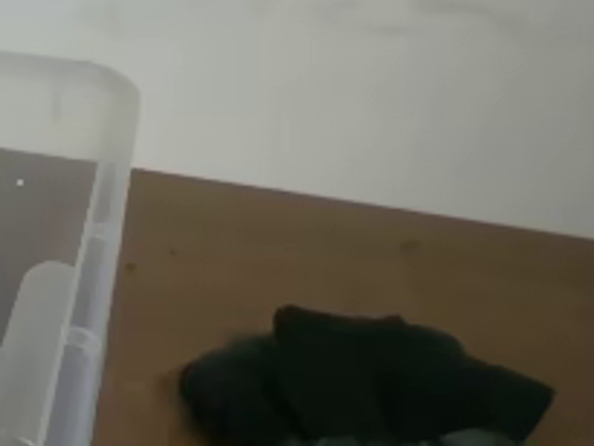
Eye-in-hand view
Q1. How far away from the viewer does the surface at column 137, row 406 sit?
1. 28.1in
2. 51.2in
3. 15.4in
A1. 3. 15.4in

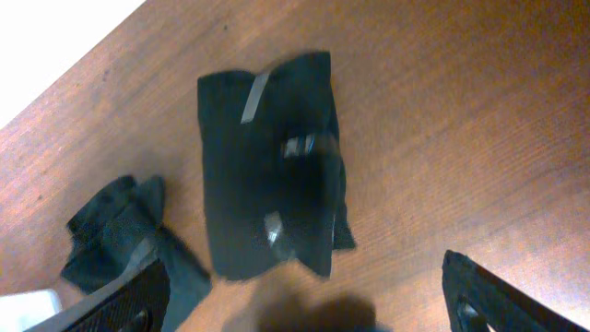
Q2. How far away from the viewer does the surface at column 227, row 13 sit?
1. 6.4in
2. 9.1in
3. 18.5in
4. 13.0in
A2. 4. 13.0in

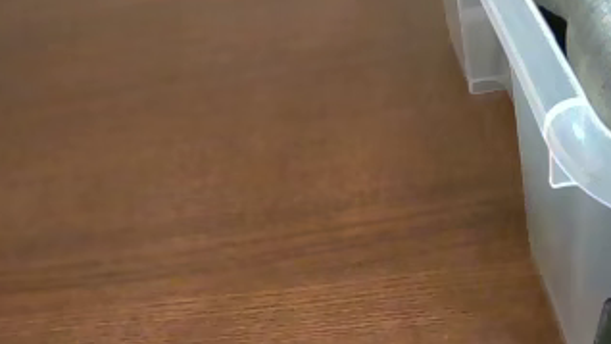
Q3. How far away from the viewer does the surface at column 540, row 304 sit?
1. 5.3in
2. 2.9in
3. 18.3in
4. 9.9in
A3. 4. 9.9in

